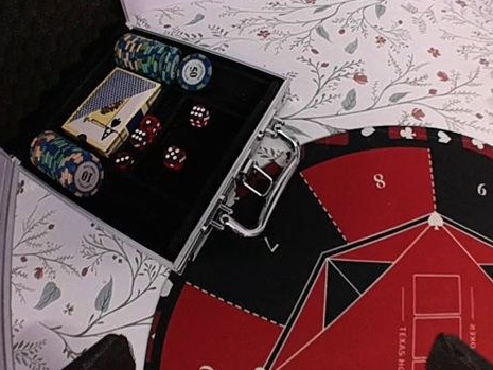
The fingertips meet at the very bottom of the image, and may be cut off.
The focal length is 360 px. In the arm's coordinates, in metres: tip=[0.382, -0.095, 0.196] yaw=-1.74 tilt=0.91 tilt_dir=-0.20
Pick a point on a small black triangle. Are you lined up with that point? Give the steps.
Small black triangle: pixel (363, 275)
Where the gripper would land if it went straight down: (274, 348)
Offset right in the image ≈ 0.073 m
Offset up in the image ≈ 0.058 m
Image right, in the arm's axes = (cos(yaw), sin(yaw)) = (cos(-1.74), sin(-1.74)) = (-0.168, -0.986)
Image up, in the arm's axes = (-sin(yaw), cos(yaw)) = (0.986, -0.168)
Move = offset right × image right + offset up × image up = 0.073 × (-0.168, -0.986) + 0.058 × (0.986, -0.168) = (0.045, -0.082) m
New position = tip + move = (0.382, -0.095) + (0.045, -0.082) = (0.427, -0.177) m
Length of the move = √(0.045² + (-0.082)²) = 0.094 m
Lined up (within 0.02 m)? 0.094 ≥ 0.02, so no
